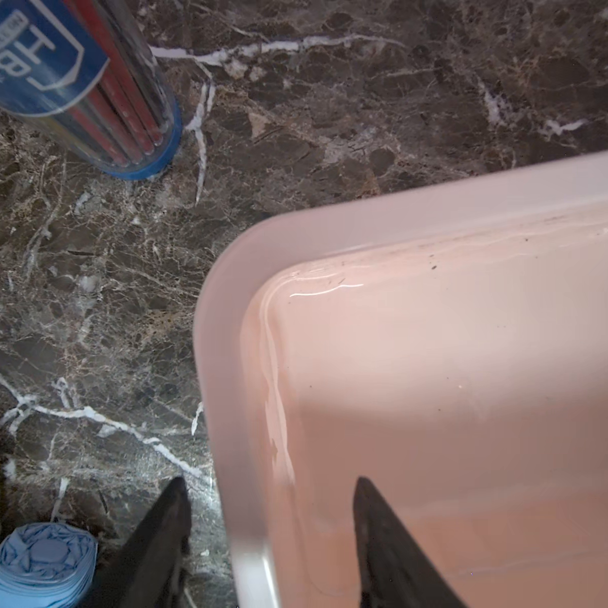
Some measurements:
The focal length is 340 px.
Input: tcp to the blue umbrella along the approach axis, how far
A rough figure will do.
Output: 5 cm
Input: Alignment to the blue umbrella, two components please: lateral and vertical. A rough figure will do.
Output: 14 cm left, 14 cm down
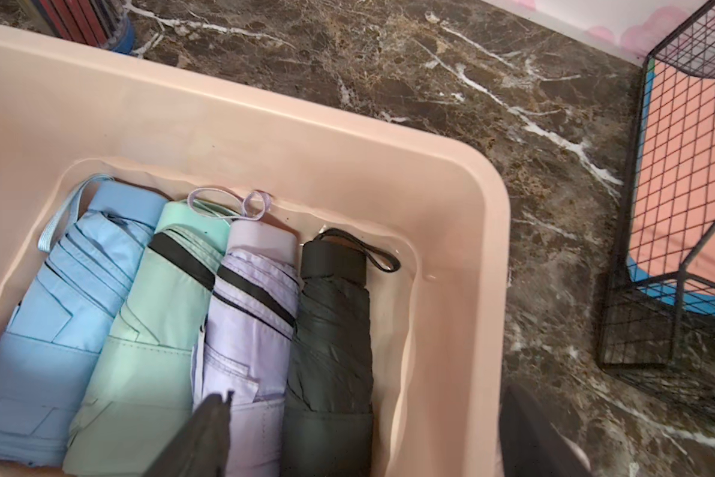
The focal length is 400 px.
Input: tcp to the black umbrella at <326, 457> along the approach axis, how far
A rough figure will do.
Output: 8 cm
Input: Alignment to the black umbrella at <326, 457>, two components please: lateral and vertical. A rough figure will do.
Output: 2 cm left, 14 cm down
